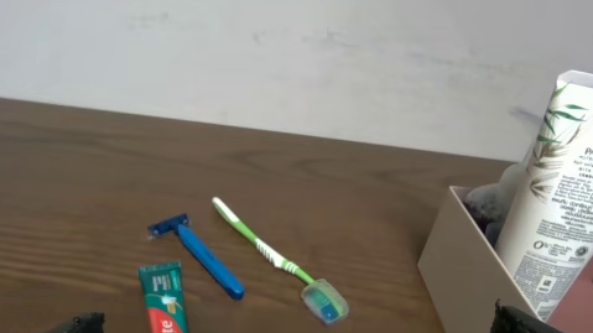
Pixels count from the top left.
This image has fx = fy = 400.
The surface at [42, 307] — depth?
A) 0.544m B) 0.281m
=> B
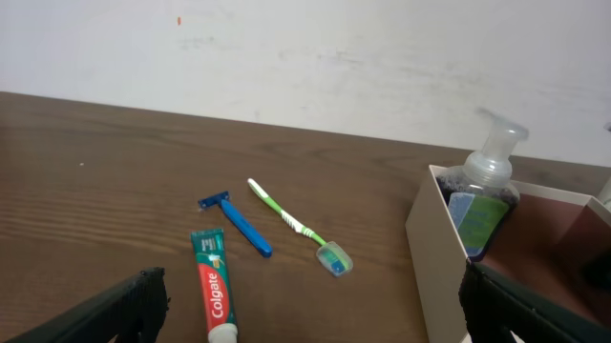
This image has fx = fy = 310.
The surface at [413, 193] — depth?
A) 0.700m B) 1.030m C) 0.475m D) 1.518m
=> C
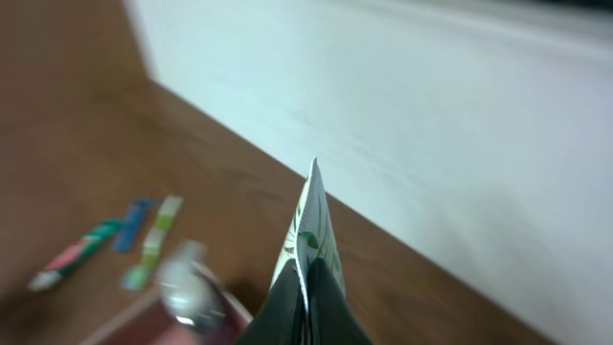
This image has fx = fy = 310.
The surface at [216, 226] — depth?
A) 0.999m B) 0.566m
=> B
